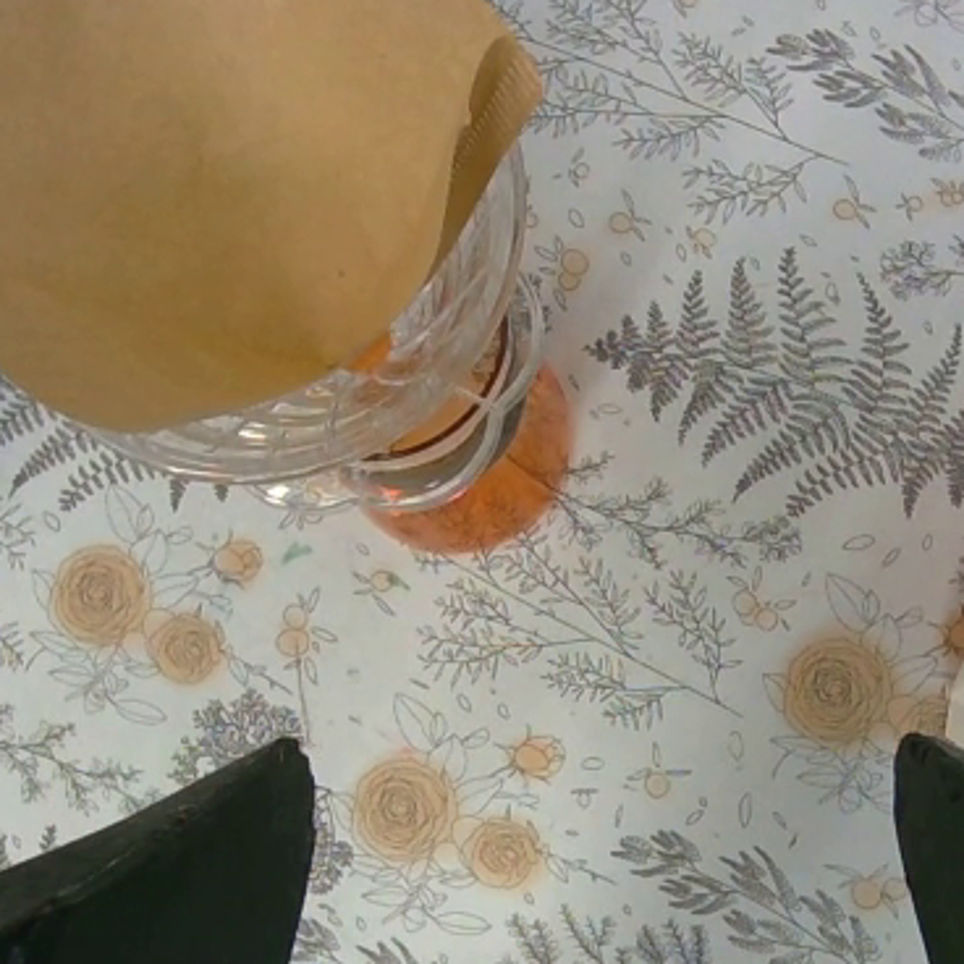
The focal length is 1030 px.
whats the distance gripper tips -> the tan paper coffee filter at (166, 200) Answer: Looks like 0.110 meters.
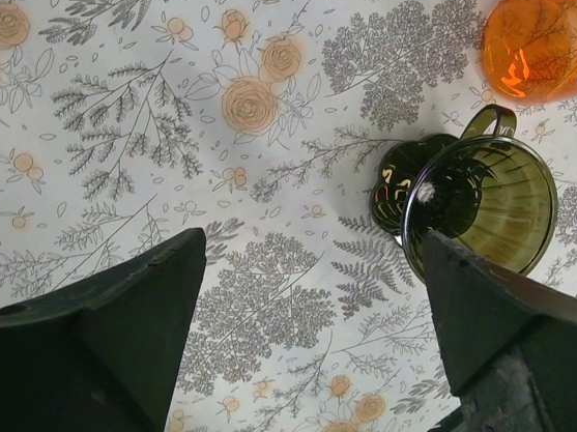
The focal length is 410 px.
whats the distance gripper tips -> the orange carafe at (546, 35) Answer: Looks like 0.216 meters.
